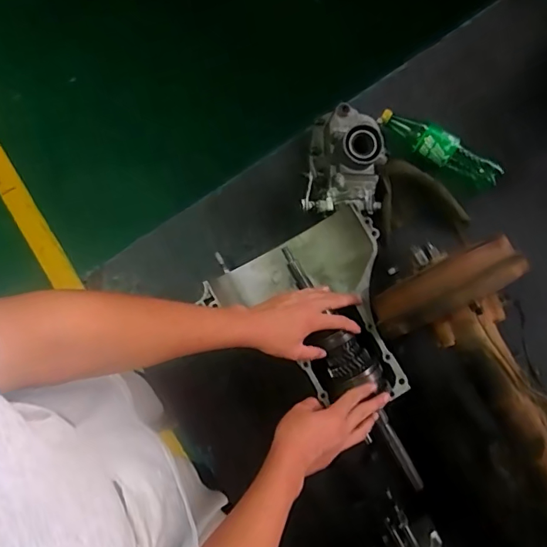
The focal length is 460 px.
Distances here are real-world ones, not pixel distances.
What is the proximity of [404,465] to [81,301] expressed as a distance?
0.542 metres

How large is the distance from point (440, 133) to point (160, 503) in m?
0.728

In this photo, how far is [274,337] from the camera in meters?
0.611

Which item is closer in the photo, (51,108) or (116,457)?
(116,457)

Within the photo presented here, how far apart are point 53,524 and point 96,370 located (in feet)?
0.474

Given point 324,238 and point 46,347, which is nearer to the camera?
point 46,347

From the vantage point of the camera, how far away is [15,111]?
1.678 metres

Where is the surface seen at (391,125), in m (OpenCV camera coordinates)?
(0.220, -0.275, 0.856)

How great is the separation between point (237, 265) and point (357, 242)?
215mm

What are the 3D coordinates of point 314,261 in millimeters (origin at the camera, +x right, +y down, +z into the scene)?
(75, -22, 832)

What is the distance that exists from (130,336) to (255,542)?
0.230m

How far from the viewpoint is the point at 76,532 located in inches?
12.83

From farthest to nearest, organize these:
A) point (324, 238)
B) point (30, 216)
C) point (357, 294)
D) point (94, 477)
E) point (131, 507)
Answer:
point (30, 216)
point (324, 238)
point (357, 294)
point (131, 507)
point (94, 477)

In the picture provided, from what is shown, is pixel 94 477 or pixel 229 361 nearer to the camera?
pixel 94 477

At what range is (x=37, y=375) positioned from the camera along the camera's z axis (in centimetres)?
38.2

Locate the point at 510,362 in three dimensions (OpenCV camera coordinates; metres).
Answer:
(0.338, 0.127, 0.658)

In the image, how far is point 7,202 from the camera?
1.585 m

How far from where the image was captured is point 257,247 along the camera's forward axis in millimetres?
830

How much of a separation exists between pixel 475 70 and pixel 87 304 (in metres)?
0.876

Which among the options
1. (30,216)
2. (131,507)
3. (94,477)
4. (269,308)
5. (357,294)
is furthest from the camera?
(30,216)

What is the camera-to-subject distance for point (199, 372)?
0.817 meters

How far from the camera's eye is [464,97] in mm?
927

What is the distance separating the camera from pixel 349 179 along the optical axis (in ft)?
2.503
